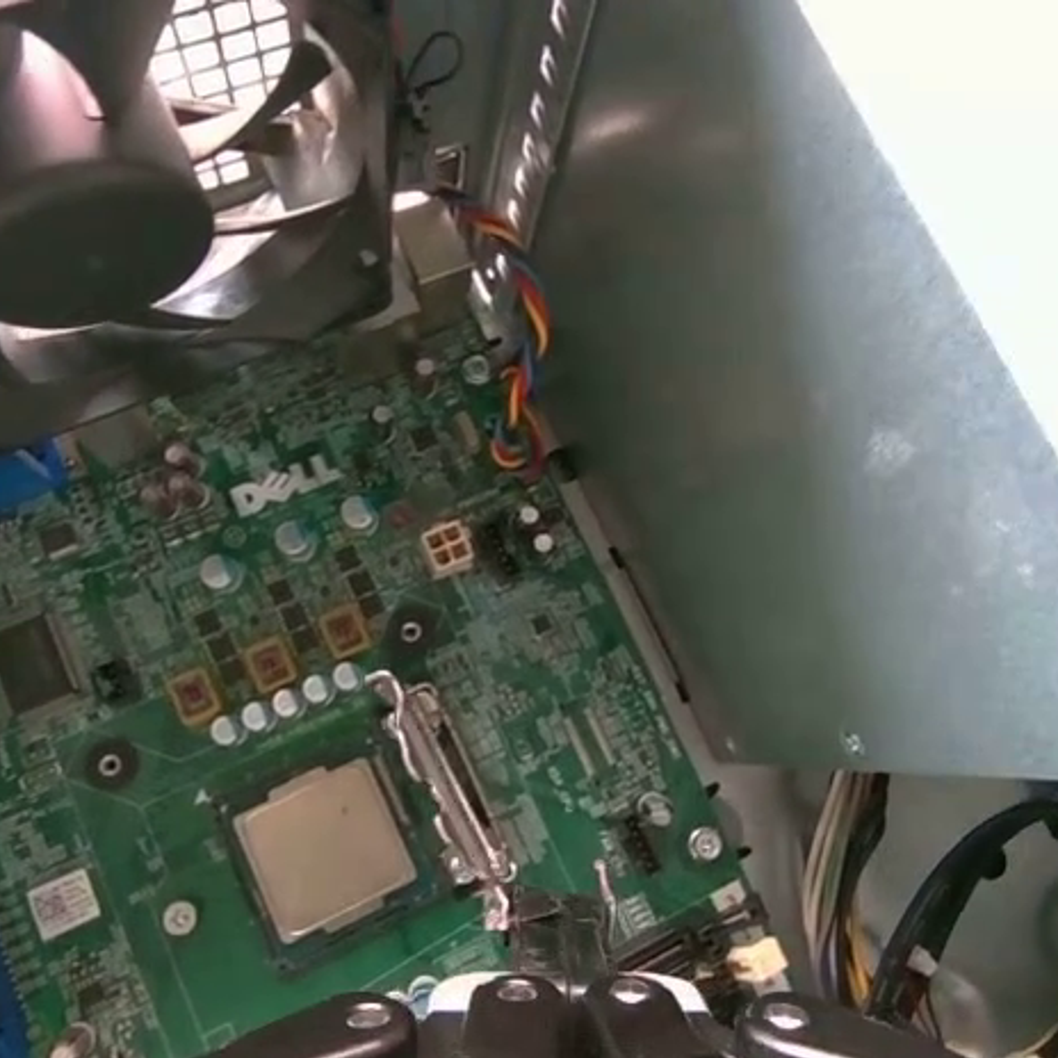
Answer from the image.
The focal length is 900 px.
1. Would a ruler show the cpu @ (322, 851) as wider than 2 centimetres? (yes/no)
Yes.
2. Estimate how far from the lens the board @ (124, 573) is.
21.5 centimetres.
